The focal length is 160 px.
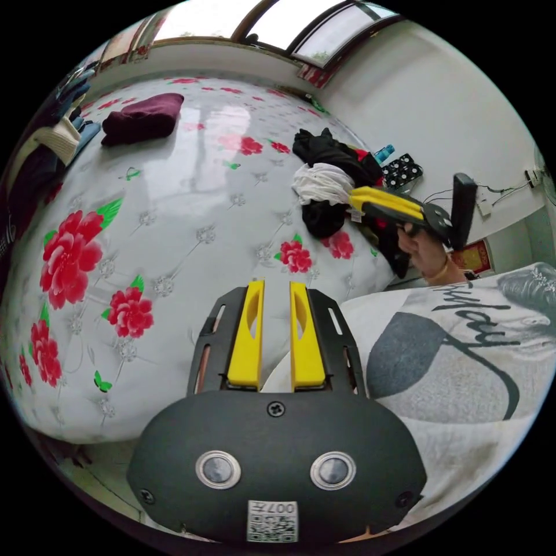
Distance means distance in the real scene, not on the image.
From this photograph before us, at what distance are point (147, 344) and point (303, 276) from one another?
1.257 ft

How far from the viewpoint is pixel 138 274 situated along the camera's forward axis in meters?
0.25

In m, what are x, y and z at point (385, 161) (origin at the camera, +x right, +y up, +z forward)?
(1.020, 1.171, 1.109)

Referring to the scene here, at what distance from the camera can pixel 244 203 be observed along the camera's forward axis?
0.40 m

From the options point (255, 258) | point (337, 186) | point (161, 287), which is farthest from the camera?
point (337, 186)

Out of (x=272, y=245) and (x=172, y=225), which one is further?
(x=272, y=245)

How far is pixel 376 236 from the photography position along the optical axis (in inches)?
24.45

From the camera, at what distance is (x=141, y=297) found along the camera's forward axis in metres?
0.24

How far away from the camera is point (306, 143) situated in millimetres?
589

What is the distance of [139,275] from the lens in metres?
0.25

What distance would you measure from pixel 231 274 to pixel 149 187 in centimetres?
32.0

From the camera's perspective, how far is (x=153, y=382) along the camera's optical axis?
209 millimetres

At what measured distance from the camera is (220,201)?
0.37 meters

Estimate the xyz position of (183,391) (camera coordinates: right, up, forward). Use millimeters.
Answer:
(-176, -198, 228)

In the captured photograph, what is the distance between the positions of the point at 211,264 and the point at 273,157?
509 millimetres

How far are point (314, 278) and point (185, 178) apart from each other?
44.8 cm

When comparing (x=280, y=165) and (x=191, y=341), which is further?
(x=280, y=165)

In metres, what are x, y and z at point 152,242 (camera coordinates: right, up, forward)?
(-0.264, 0.085, 0.273)

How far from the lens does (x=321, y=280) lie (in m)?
0.45

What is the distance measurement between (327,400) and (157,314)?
31.7 centimetres

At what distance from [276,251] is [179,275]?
233mm

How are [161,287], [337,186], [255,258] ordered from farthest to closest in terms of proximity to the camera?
[337,186] → [255,258] → [161,287]

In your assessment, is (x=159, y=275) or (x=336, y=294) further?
(x=336, y=294)
